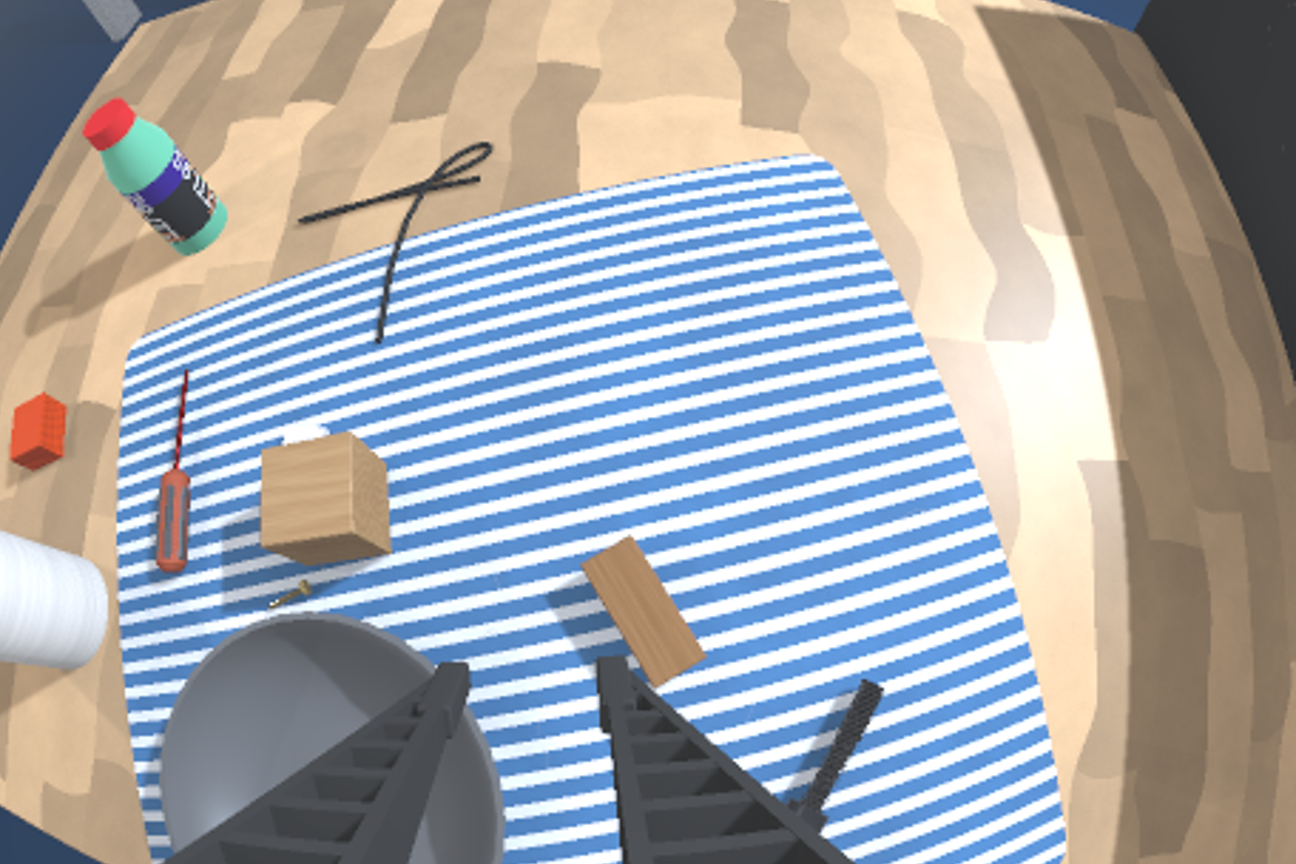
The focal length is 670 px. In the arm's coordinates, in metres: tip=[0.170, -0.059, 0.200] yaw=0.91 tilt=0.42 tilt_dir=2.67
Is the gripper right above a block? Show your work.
Block: pixel (643, 612)
Spot straight below the gripper: (582, 678)
Offset right in the picture ≈ 0.027 m
Offset up in the picture ≈ 0.024 m
Picture right, in the arm's axes = (cos(yaw), sin(yaw)) = (cos(0.91), sin(0.91)) = (0.614, 0.790)
Picture up, in the arm's axes = (-sin(yaw), cos(yaw)) = (-0.790, 0.614)
Move = offset right · picture right + offset up · picture up = 0.027 · (0.614, 0.790) + 0.024 · (-0.790, 0.614) = (-0.002, 0.036) m
Target = tip + move = (0.170, -0.059) + (-0.002, 0.036) = (0.168, -0.023) m
Length of the move = √((-0.002)² + 0.036²) = 0.036 m
Lined up (within 0.02 m)? 0.036 ≥ 0.02, so no
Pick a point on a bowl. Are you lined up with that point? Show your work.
Bowl: pixel (299, 711)
Spot straight below the gripper: (582, 678)
Offset right in the picture ≈ -0.128 m
Offset up in the picture ≈ -0.015 m
Picture right, in the arm's axes = (cos(yaw), sin(yaw)) = (cos(0.91), sin(0.91)) = (0.614, 0.790)
Picture up, in the arm's axes = (-sin(yaw), cos(yaw)) = (-0.790, 0.614)
Move = offset right · picture right + offset up · picture up = -0.128 · (0.614, 0.790) + (-0.015) · (-0.790, 0.614) = (-0.067, -0.110) m
Target = tip + move = (0.170, -0.059) + (-0.067, -0.110) = (0.103, -0.169) m
Length of the move = √((-0.067)² + (-0.110)²) = 0.129 m
Lined up (within 0.02 m)? 0.129 ≥ 0.02, so no
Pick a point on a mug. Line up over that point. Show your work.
Mug: pixel (1, 595)
Spot straight below the gripper: (582, 678)
Offset right in the picture ≈ -0.262 m
Offset up in the picture ≈ 0.028 m
Picture right, in the arm's axes = (cos(yaw), sin(yaw)) = (cos(0.91), sin(0.91)) = (0.614, 0.790)
Picture up, in the arm's axes = (-sin(yaw), cos(yaw)) = (-0.790, 0.614)
Move = offset right · picture right + offset up · picture up = -0.262 · (0.614, 0.790) + 0.028 · (-0.790, 0.614) = (-0.183, -0.190) m
Target = tip + move = (0.170, -0.059) + (-0.183, -0.190) = (-0.013, -0.249) m
Length of the move = √((-0.183)² + (-0.190)²) = 0.264 m
Lined up before the move (within 0.02 m)? 0.264 ≥ 0.02, so no
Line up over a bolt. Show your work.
Bolt: pixel (837, 754)
Spot straight below the gripper: (582, 678)
Offset right in the picture ≈ 0.103 m
Offset up in the picture ≈ -0.041 m
Picture right, in the arm's axes = (cos(yaw), sin(yaw)) = (cos(0.91), sin(0.91)) = (0.614, 0.790)
Picture up, in the arm's axes = (-sin(yaw), cos(yaw)) = (-0.790, 0.614)
Move = offset right · picture right + offset up · picture up = 0.103 · (0.614, 0.790) + (-0.041) · (-0.790, 0.614) = (0.096, 0.056) m
Target = tip + move = (0.170, -0.059) + (0.096, 0.056) = (0.266, -0.003) m
Length of the move = √(0.096² + 0.056²) = 0.111 m
Lined up before the move (within 0.02 m)? 0.111 ≥ 0.02, so no
